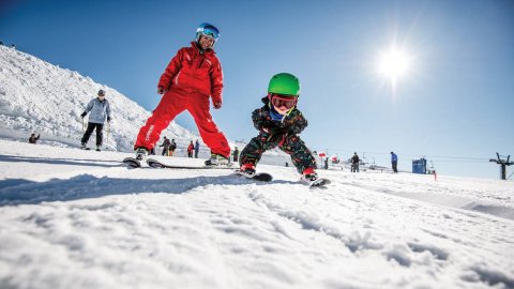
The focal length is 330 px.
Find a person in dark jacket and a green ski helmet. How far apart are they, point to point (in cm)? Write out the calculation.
Person in dark jacket: pixel (280, 128), depth: about 269.3 cm
Green ski helmet: pixel (284, 85), depth: about 266.1 cm
Difference in the image plane: about 35.0 cm
Depth difference = 269.3 - 266.1 = 3.2 cm
Total distance = sqrt(difference in the image plane^2 + depth difference^2) = sqrt(35.0^2 + 3.2^2) = 35.1 cm
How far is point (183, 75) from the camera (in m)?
2.945
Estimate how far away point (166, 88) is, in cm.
295.2
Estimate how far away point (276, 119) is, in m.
2.674
